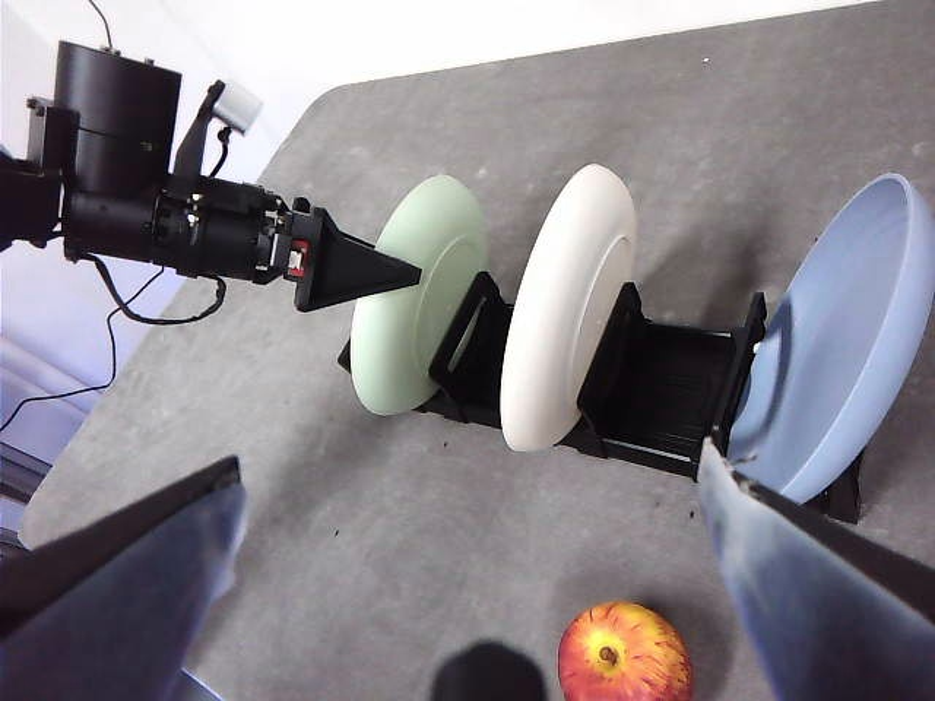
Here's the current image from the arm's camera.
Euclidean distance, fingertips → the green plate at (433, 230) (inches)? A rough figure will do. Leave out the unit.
14
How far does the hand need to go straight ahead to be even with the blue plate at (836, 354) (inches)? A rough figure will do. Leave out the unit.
10
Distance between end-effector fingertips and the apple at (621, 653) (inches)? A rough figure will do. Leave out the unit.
11
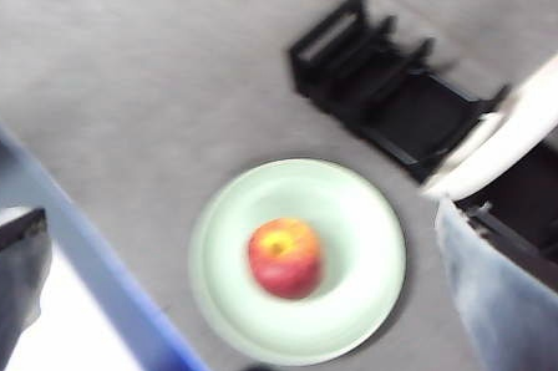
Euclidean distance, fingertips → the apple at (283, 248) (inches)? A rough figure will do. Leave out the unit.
15
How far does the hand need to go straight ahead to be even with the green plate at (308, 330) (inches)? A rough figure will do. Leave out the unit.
12
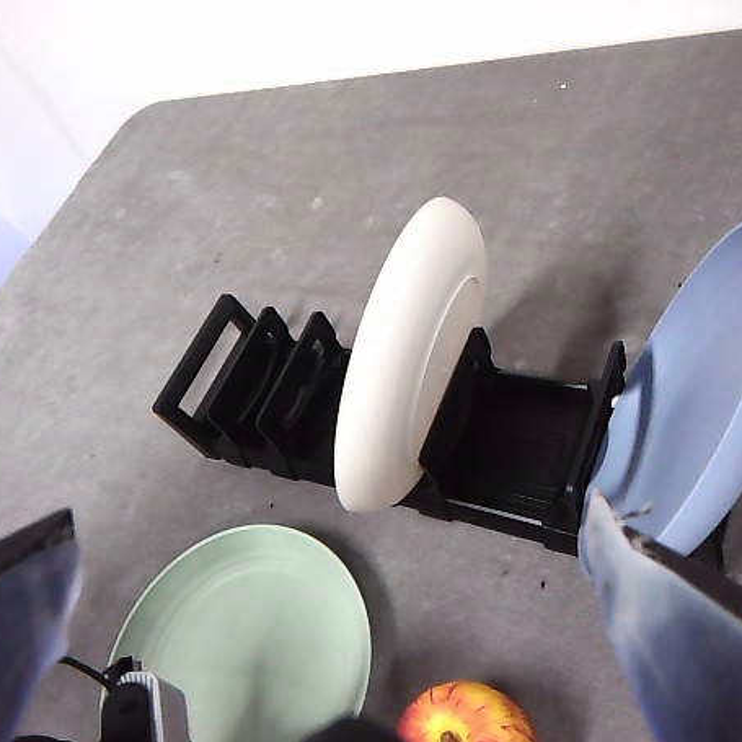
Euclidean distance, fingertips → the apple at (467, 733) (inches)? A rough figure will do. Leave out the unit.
11
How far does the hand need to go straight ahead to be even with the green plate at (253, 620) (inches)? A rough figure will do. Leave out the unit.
12
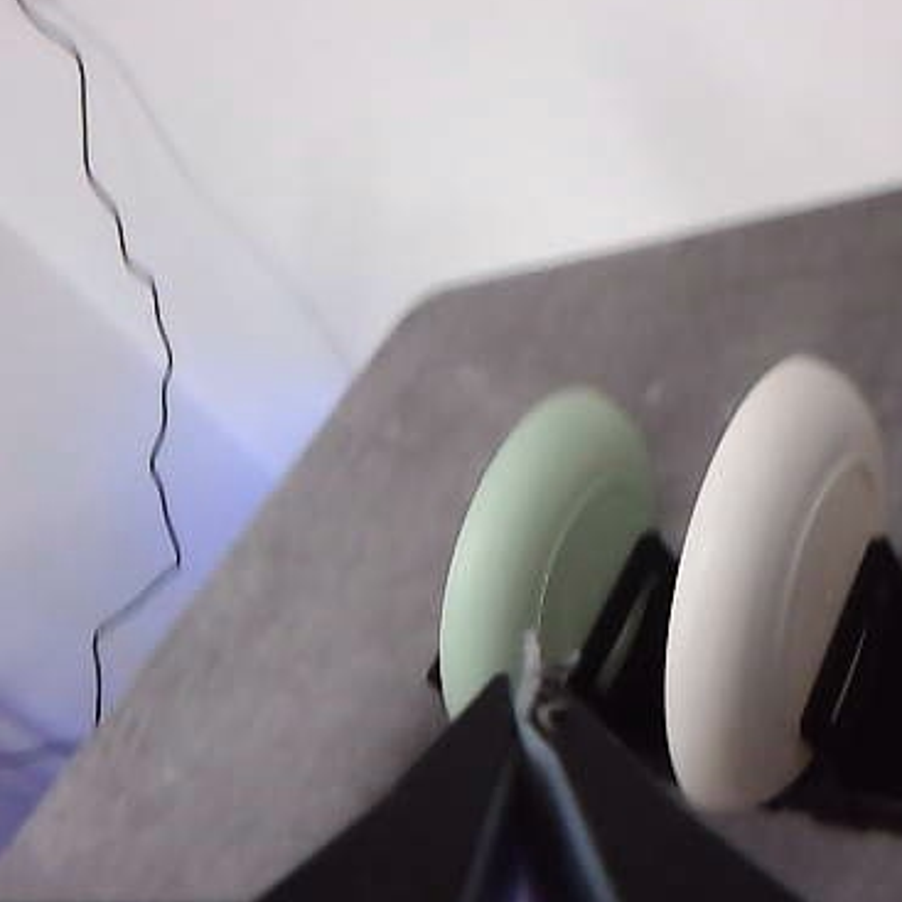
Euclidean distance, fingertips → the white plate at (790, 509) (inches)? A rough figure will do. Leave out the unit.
12
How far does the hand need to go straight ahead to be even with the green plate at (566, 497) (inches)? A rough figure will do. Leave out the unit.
15
